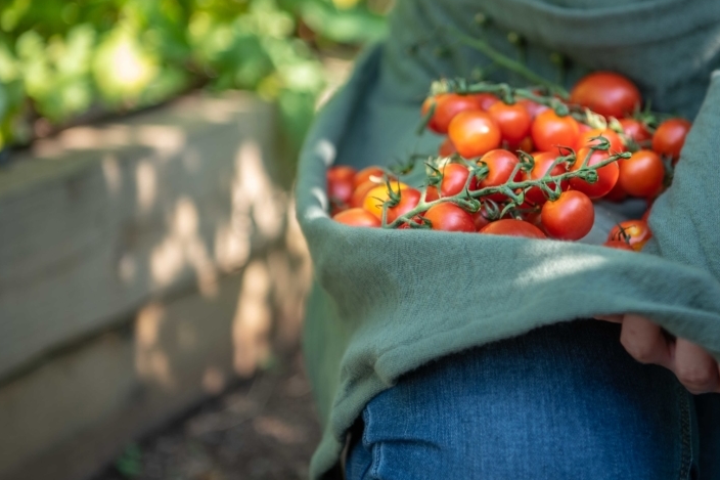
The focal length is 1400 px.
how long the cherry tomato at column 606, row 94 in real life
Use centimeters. It's 4.0 centimeters long.
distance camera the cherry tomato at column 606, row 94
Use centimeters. Looks like 80.6 centimeters.
